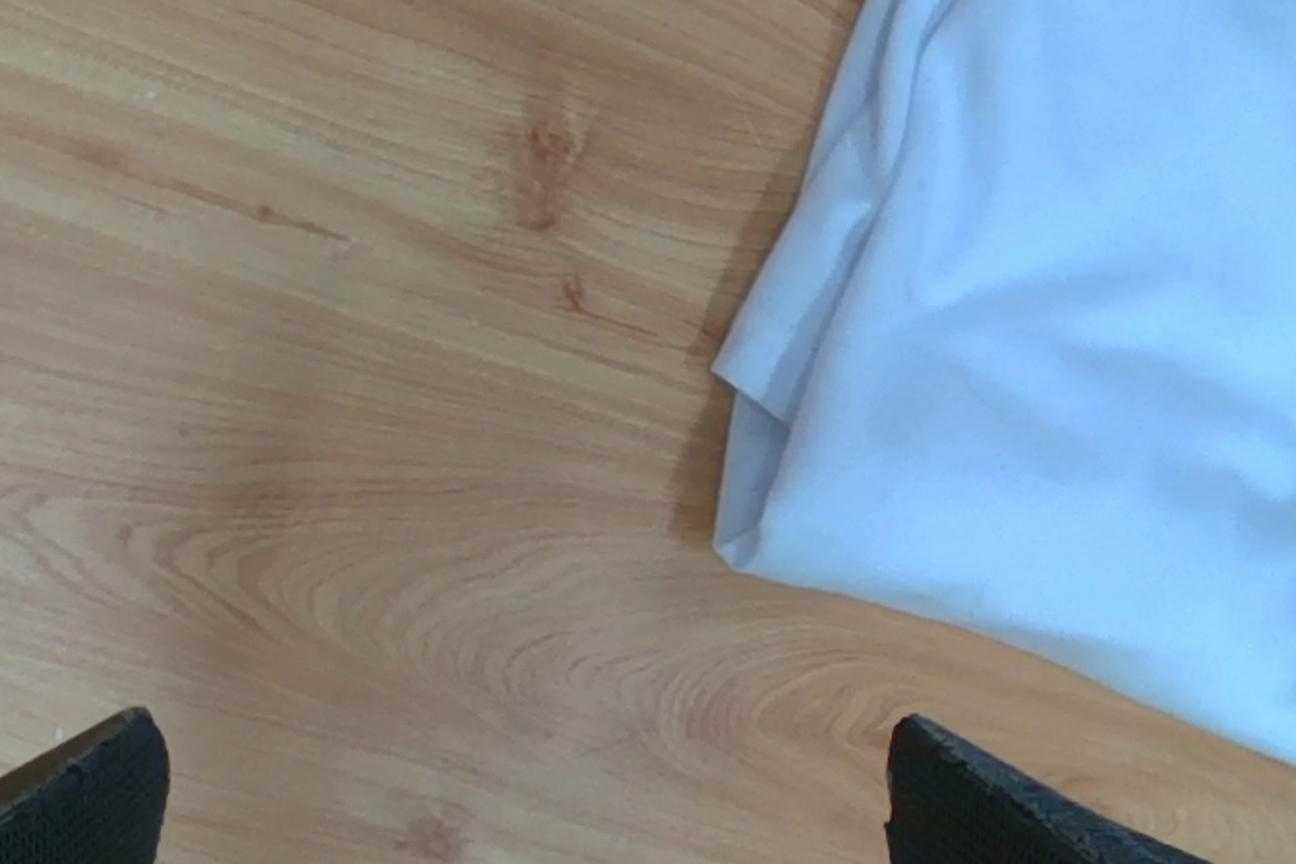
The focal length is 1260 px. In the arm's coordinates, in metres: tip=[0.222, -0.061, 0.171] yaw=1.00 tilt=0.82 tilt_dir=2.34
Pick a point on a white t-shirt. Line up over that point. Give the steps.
White t-shirt: pixel (1136, 314)
Spot straight below the gripper: (367, 603)
Error right in the image ≈ 0.188 m
Error up in the image ≈ 0.073 m
Image right, in the arm's axes = (cos(yaw), sin(yaw)) = (cos(1.00), sin(1.00)) = (0.540, 0.841)
Image up, in the arm's axes = (-sin(yaw), cos(yaw)) = (-0.841, 0.540)
Move = error right × image right + error up × image up = 0.188 × (0.540, 0.841) + 0.073 × (-0.841, 0.540) = (0.040, 0.198) m
Goal = tip + move = (0.222, -0.061) + (0.040, 0.198) = (0.262, 0.137) m
Length of the move = √(0.040² + 0.198²) = 0.202 m
Lined up to begin with (within 0.02 m)? 0.202 ≥ 0.02, so no
